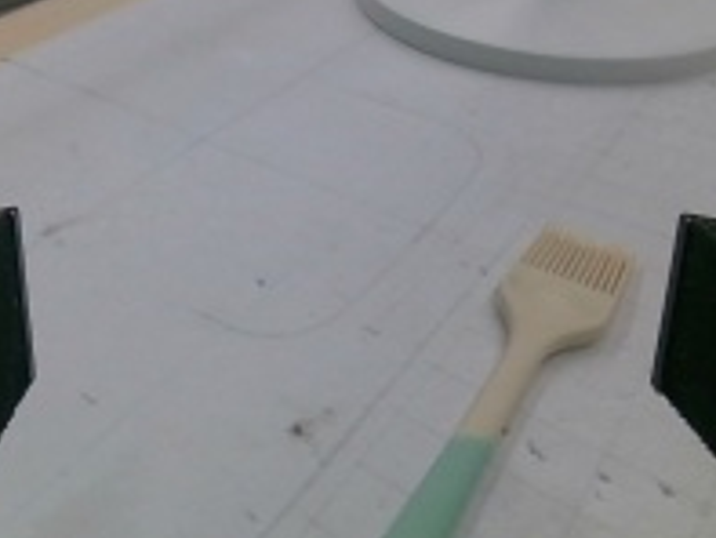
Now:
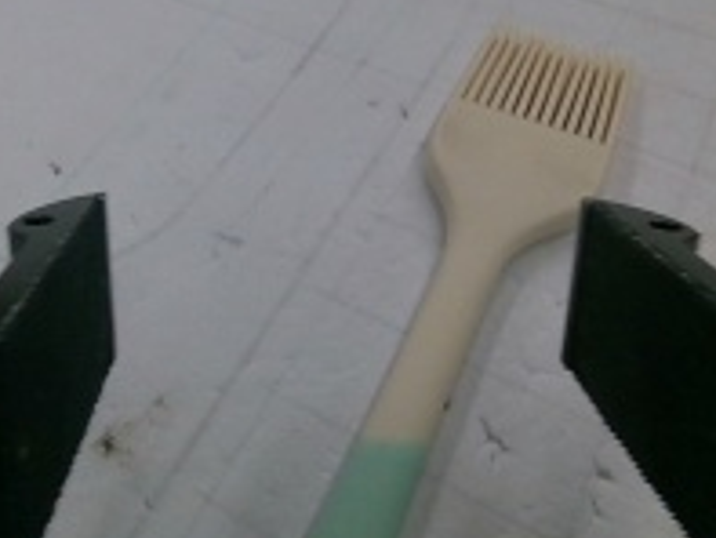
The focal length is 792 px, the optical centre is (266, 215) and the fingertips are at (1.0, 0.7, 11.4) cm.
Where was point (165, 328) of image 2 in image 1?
[332, 373]
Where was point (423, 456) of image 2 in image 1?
[489, 450]
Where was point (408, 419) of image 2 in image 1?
[483, 425]
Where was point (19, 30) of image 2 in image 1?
[234, 202]
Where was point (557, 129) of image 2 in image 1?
[582, 285]
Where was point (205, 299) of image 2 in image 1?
[356, 361]
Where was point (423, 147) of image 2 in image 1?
[495, 291]
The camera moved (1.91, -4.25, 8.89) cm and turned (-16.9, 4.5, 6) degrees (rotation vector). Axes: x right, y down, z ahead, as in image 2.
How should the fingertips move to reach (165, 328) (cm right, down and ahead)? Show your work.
Match in image 1: (332, 373)
Lens distortion: small
Without the rotation = (332, 373) rotated by (16.9, -4.5, -6) degrees = (273, 133)
Parallax in y = 133 - 328 = -195 px
Pixels from centre = 133 - 215 = -82 px
Depth = (focal length * move down - pixels from centre * move ahead) / parallax = (792 * (-4.25) - (-82) * 8.89) / (-195) = (-3366 - (-728.98)) / (-195) = -2637.02 / (-195) = 13.5 cm
Right of the camera = (x - centre x) * depth / focal length = (165 - 266) * 13.5 / 792 = -1.7 cm
Down from the camera = (y - centre y) * depth / focal length = (328 - 215) * 13.5 / 792 = 1.9 cm
Offset = (right, down, depth) - fingertips = (-1.7, 1.9, 13.5) - (1.0, 0.7, 11.4) = (-2.7, 1.2, 2.1) cm
Would closing now pinch that exact spot? no
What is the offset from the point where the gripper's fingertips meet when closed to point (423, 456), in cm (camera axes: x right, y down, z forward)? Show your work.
Match in image 1: (489, 450)
Lens distortion: small
Without the rotation = (489, 450) rotated by (16.9, -4.5, -6) degrees = (426, 188)
Parallax in y = 188 - 456 = -268 px
Pixels from centre = 188 - 215 = -27 px
Depth = (focal length * move down - pixels from centre * move ahead) / parallax = (792 * (-4.25) - (-27) * 8.89) / (-268) = (-3366 - (-240.03)) / (-268) = -3125.97 / (-268) = 11.7 cm
Right of the camera = (x - centre x) * depth / focal length = (423 - 266) * 11.7 / 792 = 2.3 cm
Down from the camera = (y - centre y) * depth / focal length = (456 - 215) * 11.7 / 792 = 3.6 cm
Offset = (right, down, depth) - fingertips = (2.3, 3.6, 11.7) - (1.0, 0.7, 11.4) = (1.3, 2.9, 0.3) cm
Would closing now pinch that exact spot? no
